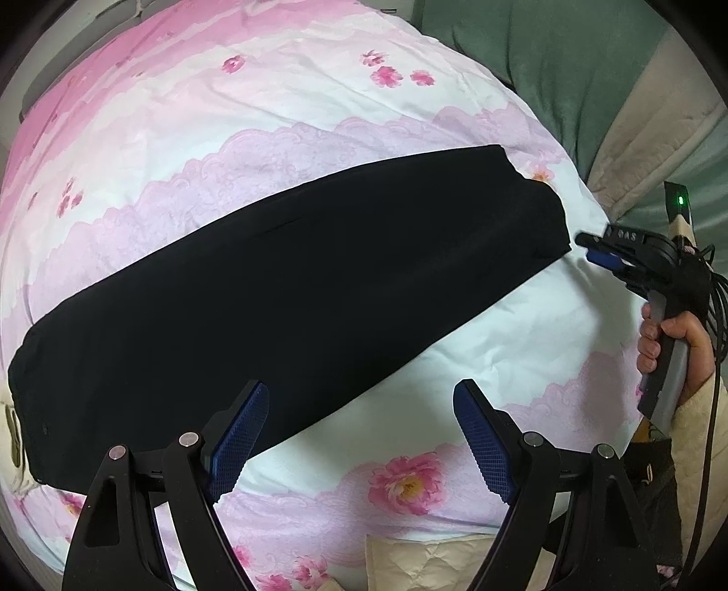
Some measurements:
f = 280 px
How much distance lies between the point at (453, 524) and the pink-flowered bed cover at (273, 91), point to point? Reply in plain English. The point at (453, 524) and the pink-flowered bed cover at (273, 91) are 55.9 centimetres apart.
